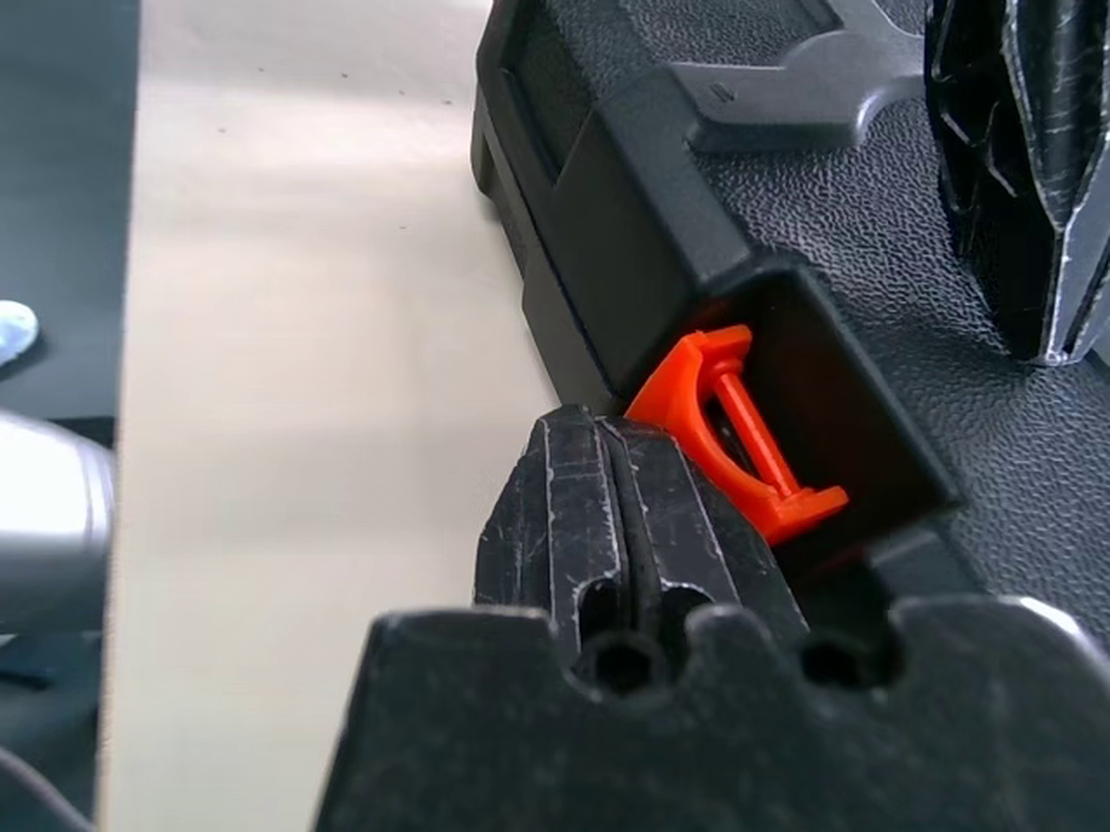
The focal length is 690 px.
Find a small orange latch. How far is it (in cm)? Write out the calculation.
Position in the image: (739, 432)
Edges: (666, 354), (841, 509)
Size in pixels = sqrt((841 - 666)**2 + (509 - 354)**2) = 234 px
Real size ~ 3.4 cm
Depth = focal length * real size / size in pixels = 690 * 3.4 / 234 = 10.0 cm
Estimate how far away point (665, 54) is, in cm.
13.6
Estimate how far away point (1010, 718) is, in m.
0.053
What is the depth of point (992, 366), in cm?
10.2
